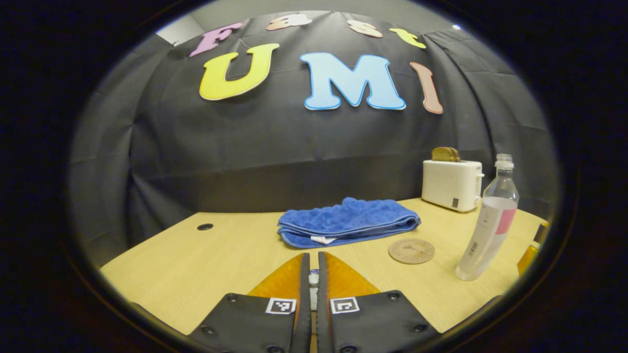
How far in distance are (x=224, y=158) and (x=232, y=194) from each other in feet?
0.494

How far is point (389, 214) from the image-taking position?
1.237 ft

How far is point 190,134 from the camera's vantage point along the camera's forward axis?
1.577 feet

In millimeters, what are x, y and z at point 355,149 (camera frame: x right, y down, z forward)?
(144, -107, 543)

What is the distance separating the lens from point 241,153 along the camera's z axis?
51.8 cm

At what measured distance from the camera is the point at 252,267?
0.245 metres

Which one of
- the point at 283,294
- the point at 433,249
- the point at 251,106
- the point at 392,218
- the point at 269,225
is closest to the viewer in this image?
the point at 283,294

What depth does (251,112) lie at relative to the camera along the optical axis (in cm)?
50.4

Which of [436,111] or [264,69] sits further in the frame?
[436,111]

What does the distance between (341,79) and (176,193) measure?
0.842m

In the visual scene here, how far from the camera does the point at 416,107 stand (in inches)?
20.83

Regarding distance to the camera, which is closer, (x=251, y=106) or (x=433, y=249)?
(x=433, y=249)

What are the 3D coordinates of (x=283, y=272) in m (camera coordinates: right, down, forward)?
(-0.021, 0.076, 0.094)

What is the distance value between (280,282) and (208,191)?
0.596 metres

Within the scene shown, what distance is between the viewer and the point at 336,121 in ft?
1.732

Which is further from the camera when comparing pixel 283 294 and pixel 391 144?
pixel 391 144

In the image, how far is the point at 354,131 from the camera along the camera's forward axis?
1.752 ft

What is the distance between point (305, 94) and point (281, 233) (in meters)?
0.502

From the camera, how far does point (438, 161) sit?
1.444ft

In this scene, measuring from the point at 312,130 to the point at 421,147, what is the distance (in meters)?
0.444

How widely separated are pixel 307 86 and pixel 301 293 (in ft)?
2.049

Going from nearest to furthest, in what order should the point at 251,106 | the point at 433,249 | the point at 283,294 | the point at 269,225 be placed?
the point at 283,294
the point at 433,249
the point at 269,225
the point at 251,106

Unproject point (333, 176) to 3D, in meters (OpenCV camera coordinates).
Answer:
(0.066, -0.001, 0.553)
